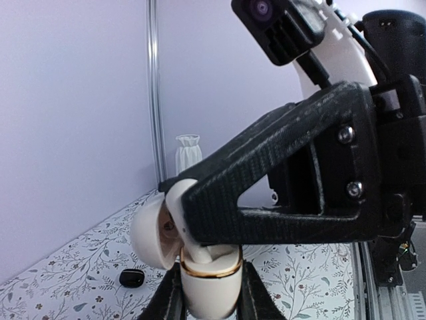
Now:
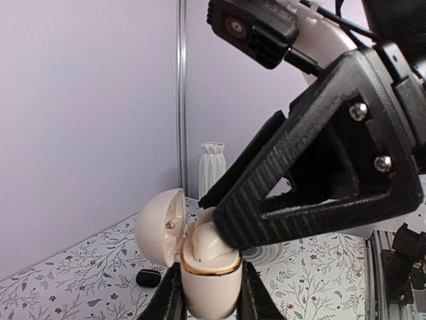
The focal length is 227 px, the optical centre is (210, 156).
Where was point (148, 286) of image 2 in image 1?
[133, 286]
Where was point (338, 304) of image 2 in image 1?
[326, 290]
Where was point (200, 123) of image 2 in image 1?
[174, 116]
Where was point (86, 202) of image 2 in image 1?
[64, 205]
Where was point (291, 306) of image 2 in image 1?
[279, 296]
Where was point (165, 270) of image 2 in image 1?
[149, 268]
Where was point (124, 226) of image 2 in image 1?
[105, 226]
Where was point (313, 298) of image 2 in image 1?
[300, 286]
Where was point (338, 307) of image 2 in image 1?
[326, 294]
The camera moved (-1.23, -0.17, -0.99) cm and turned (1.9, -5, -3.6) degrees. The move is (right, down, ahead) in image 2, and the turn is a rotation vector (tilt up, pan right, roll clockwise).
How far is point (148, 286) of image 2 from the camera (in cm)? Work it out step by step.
Match in image 1: (133, 286)
Lens distortion: too large to triangulate
Estimated depth ≈ 41.2 cm
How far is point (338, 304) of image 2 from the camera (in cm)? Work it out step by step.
Match in image 1: (326, 290)
Lens distortion: too large to triangulate
Estimated depth ≈ 34.1 cm
